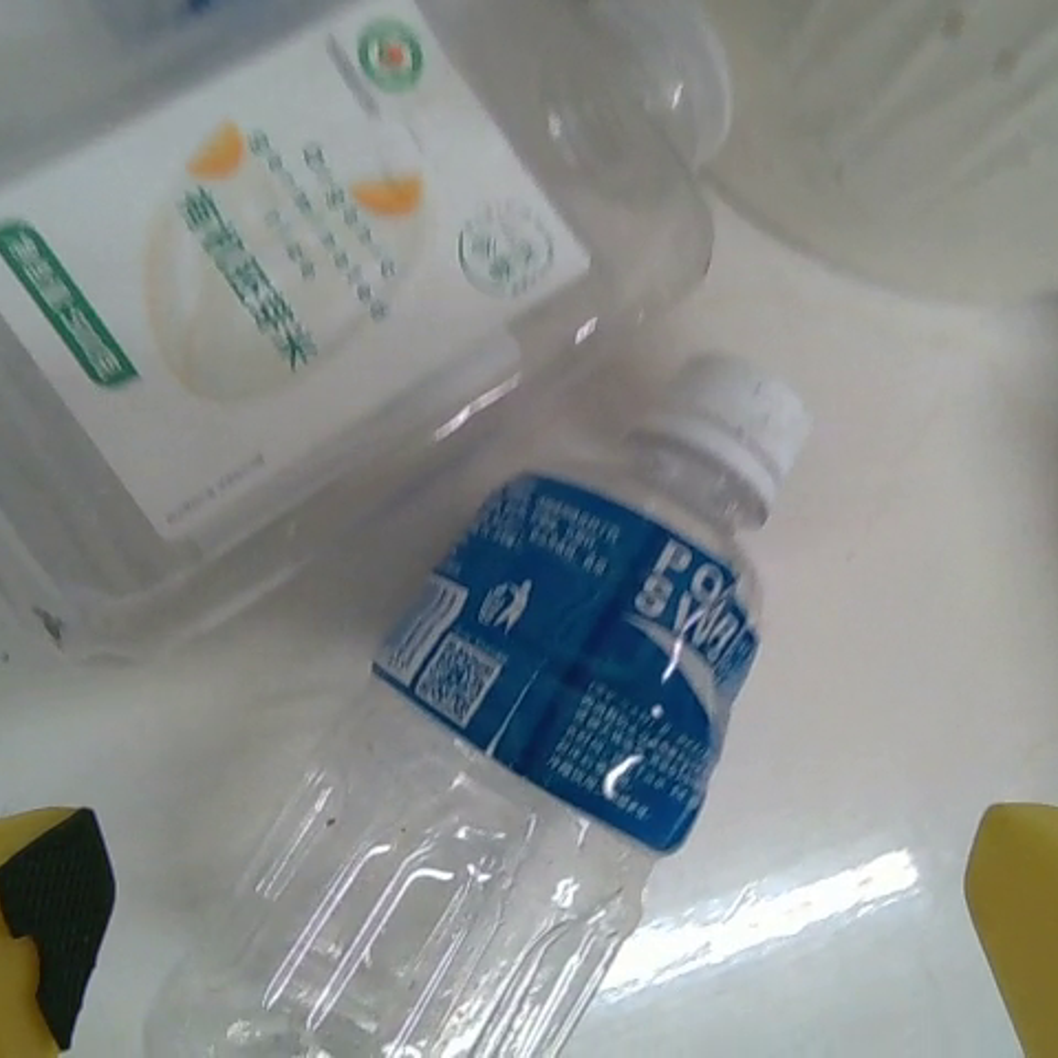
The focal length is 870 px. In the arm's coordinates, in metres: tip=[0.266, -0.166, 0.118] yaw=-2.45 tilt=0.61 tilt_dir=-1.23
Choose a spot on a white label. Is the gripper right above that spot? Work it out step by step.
White label: pixel (243, 270)
Where the gripper would land: (442, 753)
Gap right in the image: about -0.036 m
Gap up in the image: about 0.082 m
Image right, in the arm's axes = (cos(yaw), sin(yaw)) = (cos(-2.45), sin(-2.45)) = (-0.770, -0.638)
Image up, in the arm's axes = (-sin(yaw), cos(yaw)) = (0.638, -0.770)
Move = gap right * image right + gap up * image up = -0.036 * (-0.770, -0.638) + 0.082 * (0.638, -0.770) = (0.080, -0.040) m
Target = tip + move = (0.266, -0.166) + (0.080, -0.040) = (0.346, -0.206) m
Length of the move = sqrt(0.080^2 + (-0.040)^2) = 0.089 m
Lined up (within 0.02 m)? 0.089 >= 0.02, so no
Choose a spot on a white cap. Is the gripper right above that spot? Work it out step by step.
White cap: pixel (728, 413)
Where the gripper would land: (442, 753)
Gap right in the image: about 0.051 m
Gap up in the image: about 0.063 m
Image right, in the arm's axes = (cos(yaw), sin(yaw)) = (cos(-2.45), sin(-2.45)) = (-0.770, -0.638)
Image up, in the arm's axes = (-sin(yaw), cos(yaw)) = (0.638, -0.770)
Move = gap right * image right + gap up * image up = 0.051 * (-0.770, -0.638) + 0.063 * (0.638, -0.770) = (0.001, -0.081) m
Target = tip + move = (0.266, -0.166) + (0.001, -0.081) = (0.267, -0.247) m
Length of the move = sqrt(0.001^2 + (-0.081)^2) = 0.081 m
Lined up (within 0.02 m)? 0.081 >= 0.02, so no
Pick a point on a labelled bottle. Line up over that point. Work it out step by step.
Labelled bottle: pixel (439, 902)
Where the gripper would land: (442, 753)
Gap right in the image: about 0.001 m
Gap up in the image: about -0.033 m
Image right, in the arm's axes = (cos(yaw), sin(yaw)) = (cos(-2.45), sin(-2.45)) = (-0.770, -0.638)
Image up, in the arm's axes = (-sin(yaw), cos(yaw)) = (0.638, -0.770)
Move = gap right * image right + gap up * image up = 0.001 * (-0.770, -0.638) + (-0.033) * (0.638, -0.770) = (-0.022, 0.025) m
Target = tip + move = (0.266, -0.166) + (-0.022, 0.025) = (0.244, -0.141) m
Length of the move = sqrt((-0.022)^2 + 0.025^2) = 0.033 m
Lined up to begin with (within 0.02 m)? 0.033 >= 0.02, so no
